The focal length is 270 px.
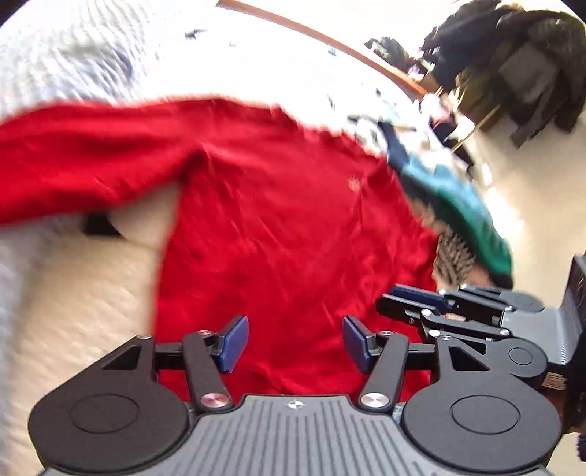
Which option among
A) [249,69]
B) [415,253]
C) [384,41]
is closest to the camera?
[415,253]

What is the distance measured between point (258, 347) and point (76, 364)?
15.9 centimetres

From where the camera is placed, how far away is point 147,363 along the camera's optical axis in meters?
0.071

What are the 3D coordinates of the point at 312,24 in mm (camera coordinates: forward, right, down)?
(1229, 94, -1421)

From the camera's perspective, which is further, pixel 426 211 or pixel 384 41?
pixel 384 41

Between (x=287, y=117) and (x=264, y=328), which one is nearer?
(x=264, y=328)

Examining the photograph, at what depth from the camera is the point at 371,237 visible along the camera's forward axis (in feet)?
1.128

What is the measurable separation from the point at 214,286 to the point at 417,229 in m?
0.320

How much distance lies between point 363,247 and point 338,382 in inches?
6.53

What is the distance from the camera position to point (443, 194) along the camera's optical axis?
0.440 m

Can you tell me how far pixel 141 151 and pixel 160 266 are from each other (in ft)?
0.383

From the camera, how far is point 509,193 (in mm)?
1145

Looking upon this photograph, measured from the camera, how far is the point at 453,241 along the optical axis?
16.97 inches

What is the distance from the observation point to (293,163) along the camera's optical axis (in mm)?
346

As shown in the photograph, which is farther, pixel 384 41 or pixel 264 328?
pixel 384 41

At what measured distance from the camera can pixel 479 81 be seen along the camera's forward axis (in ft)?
3.053

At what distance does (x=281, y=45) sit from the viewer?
0.660 m

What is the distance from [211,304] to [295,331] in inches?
3.06

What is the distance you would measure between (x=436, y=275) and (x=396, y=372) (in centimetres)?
38.4

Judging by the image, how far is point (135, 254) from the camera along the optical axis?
0.217 m

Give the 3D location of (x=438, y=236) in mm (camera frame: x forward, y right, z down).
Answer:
(404, 232, -30)

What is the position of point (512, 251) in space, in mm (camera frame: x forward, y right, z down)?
(1115, 1149, -15)

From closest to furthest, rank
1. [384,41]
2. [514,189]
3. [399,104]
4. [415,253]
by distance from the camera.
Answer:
[415,253] → [399,104] → [514,189] → [384,41]
